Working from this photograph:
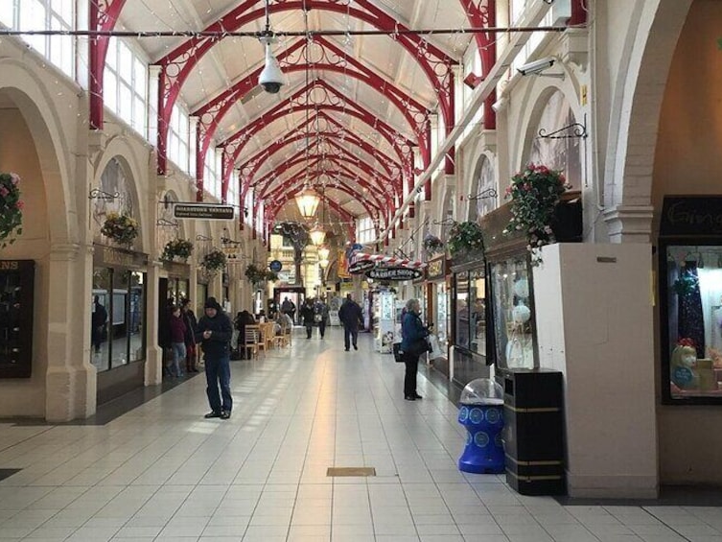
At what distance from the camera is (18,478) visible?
19.4 feet

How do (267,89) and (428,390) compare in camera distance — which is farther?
(428,390)

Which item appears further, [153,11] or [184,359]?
[184,359]

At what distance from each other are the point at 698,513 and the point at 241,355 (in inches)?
551

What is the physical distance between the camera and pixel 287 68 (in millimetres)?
16894

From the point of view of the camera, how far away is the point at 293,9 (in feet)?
46.7

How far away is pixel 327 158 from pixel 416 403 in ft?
70.7

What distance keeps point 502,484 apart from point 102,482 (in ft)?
10.8

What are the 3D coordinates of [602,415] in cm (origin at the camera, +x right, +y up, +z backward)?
(181, -109, -530)

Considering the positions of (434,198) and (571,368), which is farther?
(434,198)

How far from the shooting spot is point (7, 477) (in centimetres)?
596

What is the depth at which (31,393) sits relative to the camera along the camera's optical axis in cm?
897

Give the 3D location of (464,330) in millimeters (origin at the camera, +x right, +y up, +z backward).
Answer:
(1758, -1010, -11938)

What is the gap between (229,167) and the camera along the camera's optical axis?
21.9 m

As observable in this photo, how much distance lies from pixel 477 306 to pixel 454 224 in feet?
4.44

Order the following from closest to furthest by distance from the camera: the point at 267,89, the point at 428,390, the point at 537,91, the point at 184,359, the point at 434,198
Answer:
the point at 267,89, the point at 537,91, the point at 428,390, the point at 184,359, the point at 434,198

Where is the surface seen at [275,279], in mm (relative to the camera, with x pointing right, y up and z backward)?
(-3672, -371, -30082)

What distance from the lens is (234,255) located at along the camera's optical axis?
20564 mm

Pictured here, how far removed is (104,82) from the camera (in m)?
10.6

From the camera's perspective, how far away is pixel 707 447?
592 cm

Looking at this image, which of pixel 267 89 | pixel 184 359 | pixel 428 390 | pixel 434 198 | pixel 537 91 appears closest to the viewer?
pixel 267 89

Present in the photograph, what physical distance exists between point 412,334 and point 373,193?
2233 centimetres

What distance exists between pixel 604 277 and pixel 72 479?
4.65 meters
